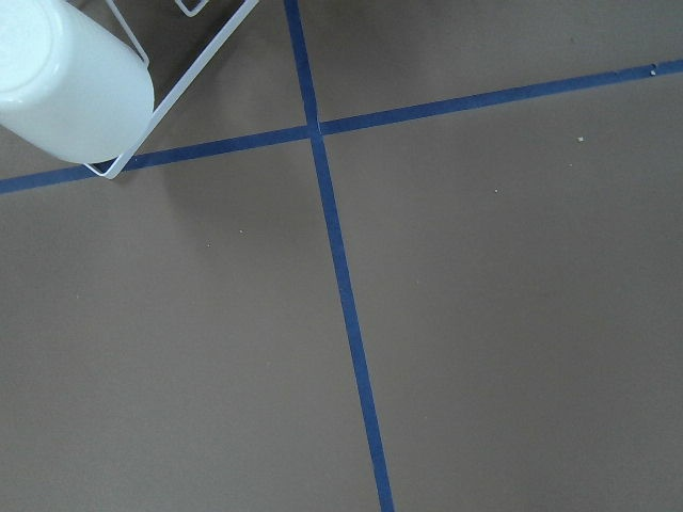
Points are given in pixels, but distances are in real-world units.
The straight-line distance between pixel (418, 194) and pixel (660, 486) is 296 mm.
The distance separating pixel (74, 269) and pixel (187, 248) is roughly 83 mm.
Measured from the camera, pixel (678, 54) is 380 mm away.
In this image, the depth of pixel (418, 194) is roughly 373 mm.
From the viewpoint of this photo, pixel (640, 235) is 381 mm away.
